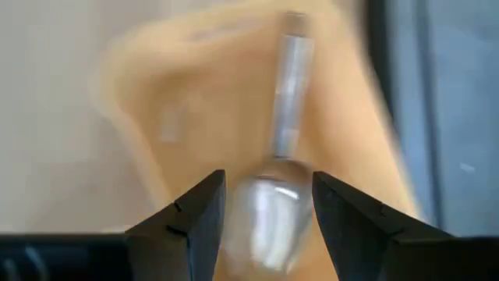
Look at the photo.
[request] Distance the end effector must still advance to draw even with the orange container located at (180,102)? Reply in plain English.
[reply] Measured along the approach axis, the fingertips are short of the orange container located at (180,102) by 9.6 cm.
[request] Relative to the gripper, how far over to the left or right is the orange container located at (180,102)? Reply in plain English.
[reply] Seen from the wrist camera, the orange container located at (180,102) is offset from the fingertips by 6.3 cm to the left.
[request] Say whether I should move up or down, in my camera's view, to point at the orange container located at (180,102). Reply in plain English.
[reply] To point straight at the orange container located at (180,102), the robot's hand shifts in its camera picture up.
